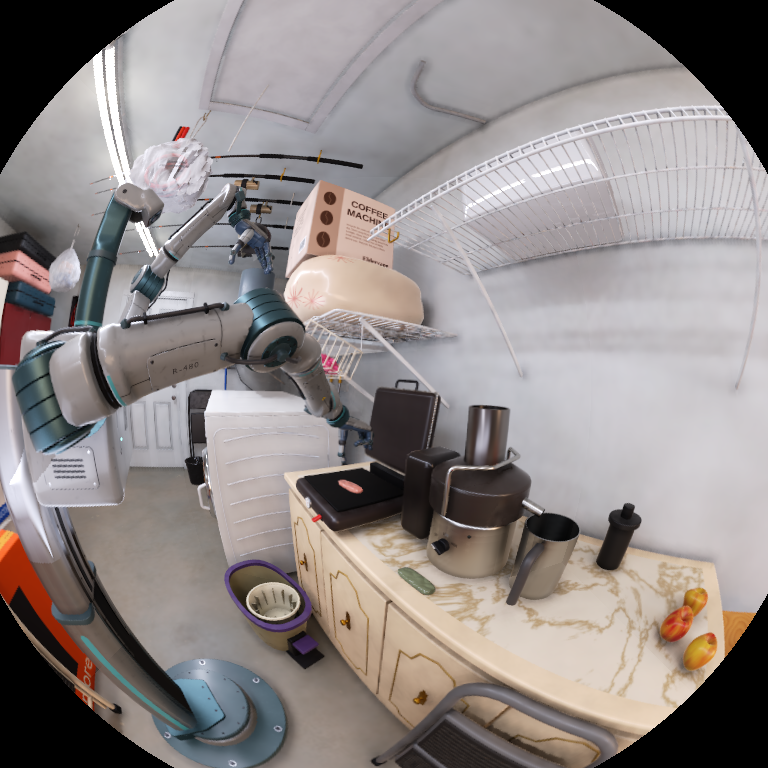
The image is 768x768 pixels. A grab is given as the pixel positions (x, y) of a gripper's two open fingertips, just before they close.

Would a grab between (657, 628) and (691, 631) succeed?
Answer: Yes

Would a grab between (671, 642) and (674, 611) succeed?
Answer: Yes

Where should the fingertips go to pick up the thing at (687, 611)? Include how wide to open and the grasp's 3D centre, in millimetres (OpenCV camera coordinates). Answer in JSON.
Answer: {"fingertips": [[661, 617], [688, 636]], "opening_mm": 83, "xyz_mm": [496, 415, 87]}

